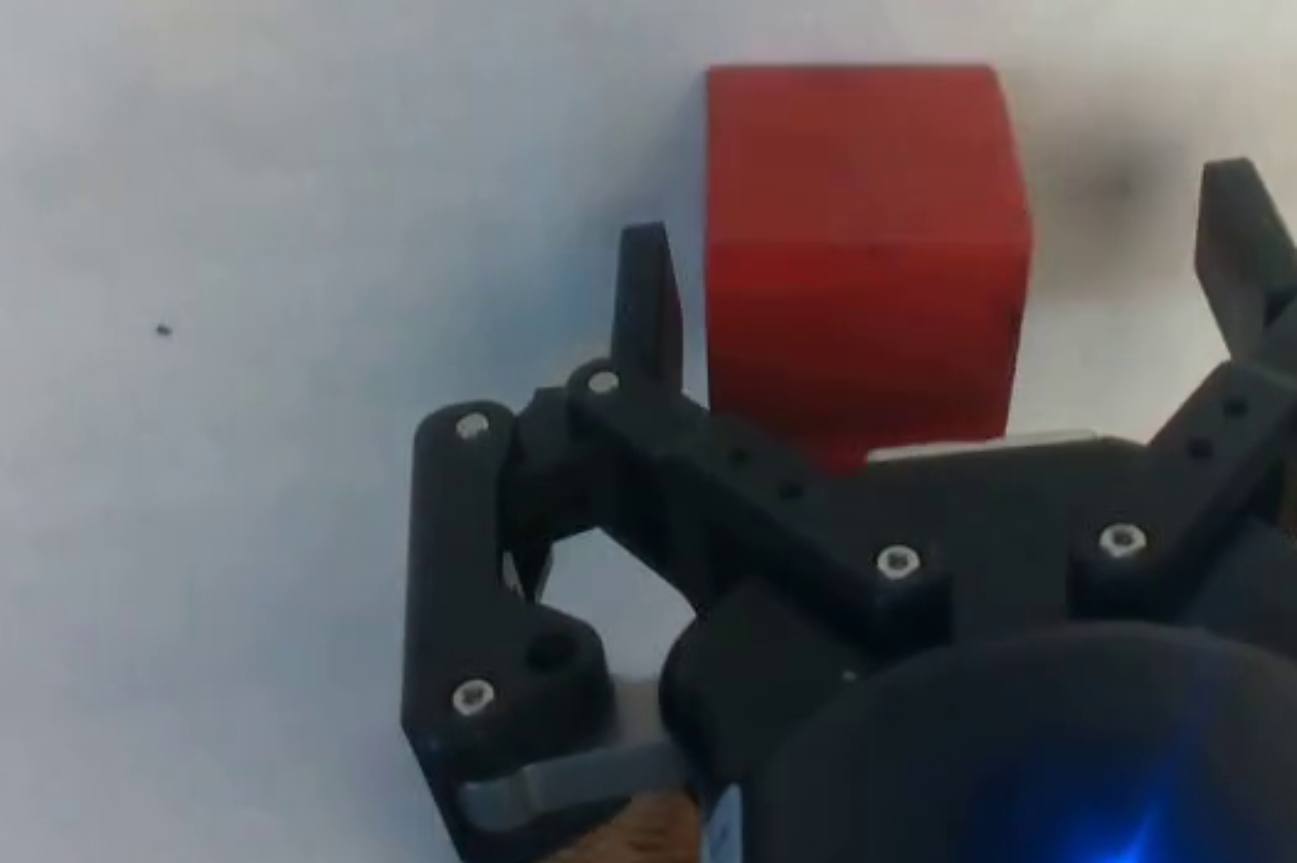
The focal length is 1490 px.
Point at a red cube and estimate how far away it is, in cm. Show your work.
Position in the image: (866, 208)
Opposite edges: (706, 267), (1026, 267)
Size in the image = 1026 − 706 = 320 px
Real size ≈ 4.5 cm
Depth = focal length × real size ÷ size in the image = 1490 × 4.5 ÷ 320 = 21.0 cm
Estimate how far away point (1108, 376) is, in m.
0.30
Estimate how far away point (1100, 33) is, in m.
0.25
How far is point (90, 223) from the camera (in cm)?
26.8
